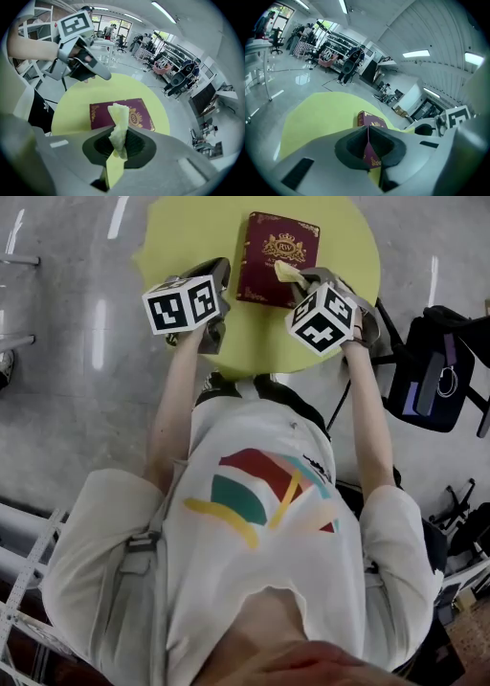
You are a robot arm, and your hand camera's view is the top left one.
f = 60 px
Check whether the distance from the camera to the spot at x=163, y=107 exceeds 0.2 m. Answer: yes
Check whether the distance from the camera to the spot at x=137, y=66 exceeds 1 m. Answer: yes
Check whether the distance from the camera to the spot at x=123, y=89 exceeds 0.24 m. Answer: yes
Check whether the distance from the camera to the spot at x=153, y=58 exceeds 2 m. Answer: yes
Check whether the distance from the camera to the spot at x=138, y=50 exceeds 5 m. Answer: no
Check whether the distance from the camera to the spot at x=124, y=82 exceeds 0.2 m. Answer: yes
